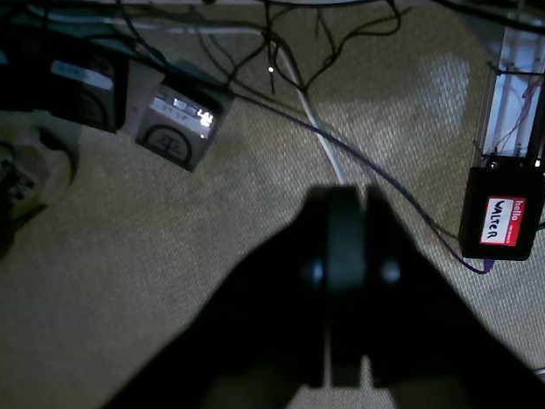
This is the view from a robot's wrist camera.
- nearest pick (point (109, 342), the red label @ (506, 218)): the red label @ (506, 218)
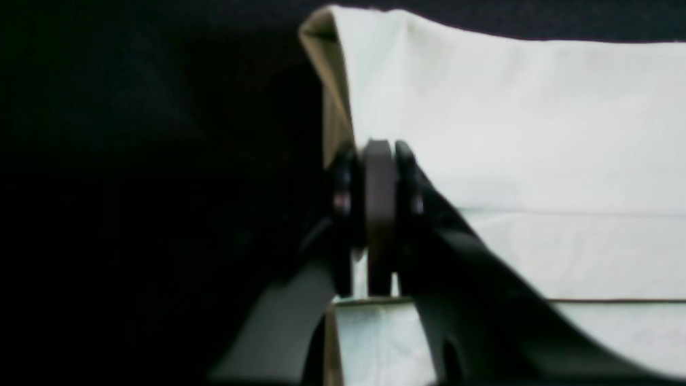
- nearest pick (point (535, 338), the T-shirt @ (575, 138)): point (535, 338)
